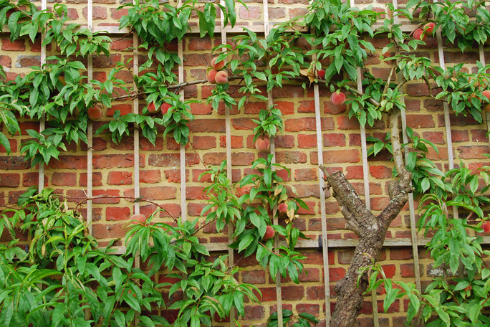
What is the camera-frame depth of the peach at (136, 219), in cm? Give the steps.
Edge pixels: (128, 220), (146, 218)
True span across the view ≈ 7.2 cm
Span in pixels = √((146 − 128)² + (220 − 218)²) = 18 px
Focal length ≈ 670 px
Distance = focal length × true span / span in pixels = 670 × 7.2 / 18 = 268.0 cm
